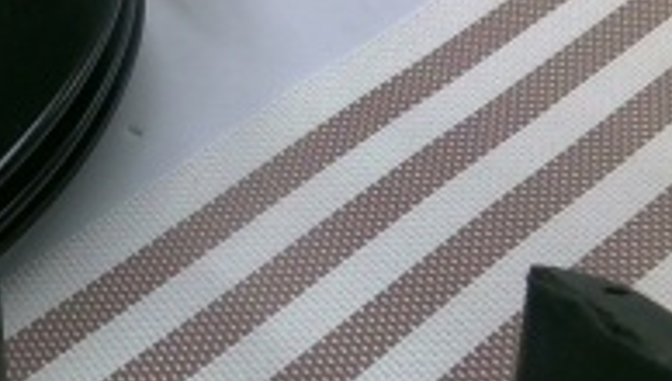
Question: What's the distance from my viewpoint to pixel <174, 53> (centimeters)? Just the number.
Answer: 21.5

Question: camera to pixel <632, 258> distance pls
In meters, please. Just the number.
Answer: 0.182

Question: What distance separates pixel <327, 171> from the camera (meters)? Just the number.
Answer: 0.193

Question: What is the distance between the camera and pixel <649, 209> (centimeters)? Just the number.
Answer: 19.1

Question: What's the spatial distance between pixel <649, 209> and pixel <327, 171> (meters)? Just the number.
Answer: 0.074

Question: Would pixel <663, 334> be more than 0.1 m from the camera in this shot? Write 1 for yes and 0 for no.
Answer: 0

